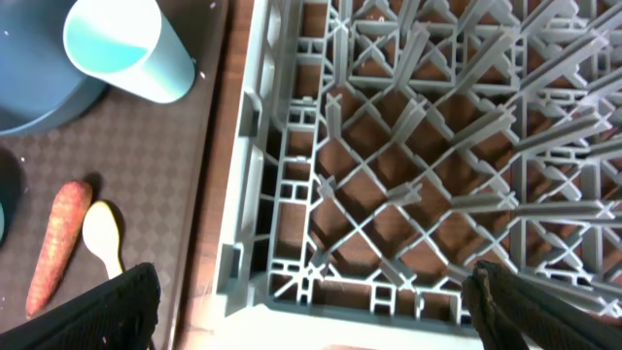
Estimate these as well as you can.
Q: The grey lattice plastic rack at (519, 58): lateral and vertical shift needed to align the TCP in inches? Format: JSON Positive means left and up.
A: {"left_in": -7.3, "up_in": 1.9}
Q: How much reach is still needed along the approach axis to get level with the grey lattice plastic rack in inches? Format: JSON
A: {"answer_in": 8.8}
